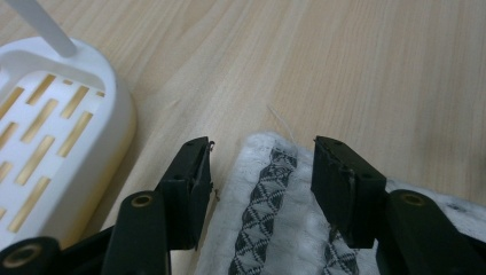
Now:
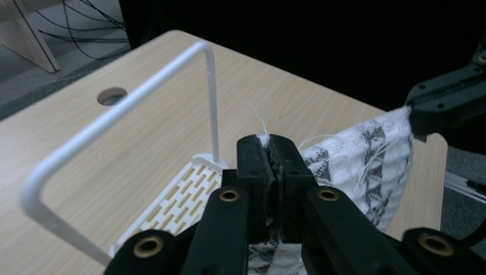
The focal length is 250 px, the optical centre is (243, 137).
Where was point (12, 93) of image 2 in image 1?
out of view
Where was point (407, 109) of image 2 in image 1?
moved
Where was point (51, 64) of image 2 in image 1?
out of view
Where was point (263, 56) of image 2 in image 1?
out of view
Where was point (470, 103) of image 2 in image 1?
moved
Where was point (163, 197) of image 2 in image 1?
out of view
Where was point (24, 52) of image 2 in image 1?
out of view
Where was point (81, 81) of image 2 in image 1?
out of view
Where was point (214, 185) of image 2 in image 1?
[87, 124]
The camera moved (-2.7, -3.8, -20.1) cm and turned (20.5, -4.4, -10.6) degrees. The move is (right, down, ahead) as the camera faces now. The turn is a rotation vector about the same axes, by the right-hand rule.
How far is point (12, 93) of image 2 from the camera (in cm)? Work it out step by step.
Same point in image 1: out of view, so can't triangulate
Depth by eye ≈ 130.4 cm
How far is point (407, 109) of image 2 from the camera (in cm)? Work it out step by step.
Same point in image 1: it moved, so can't triangulate
Depth by eye ≈ 13.4 cm
